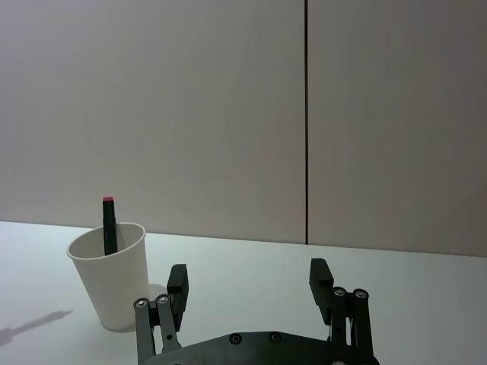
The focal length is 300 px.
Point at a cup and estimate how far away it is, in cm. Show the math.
Location: (116, 279)
Edge pixels: (87, 290), (145, 262)
Size in the image = sqrt((145 - 87)**2 + (290 - 262)**2) = 64 px
Actual size ~ 7.0 cm
Depth = focal length * actual size / size in the image = 300 * 7.0 / 64 = 32.8 cm
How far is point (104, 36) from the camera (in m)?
0.481
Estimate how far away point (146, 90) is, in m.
0.497
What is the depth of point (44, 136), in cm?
58.0
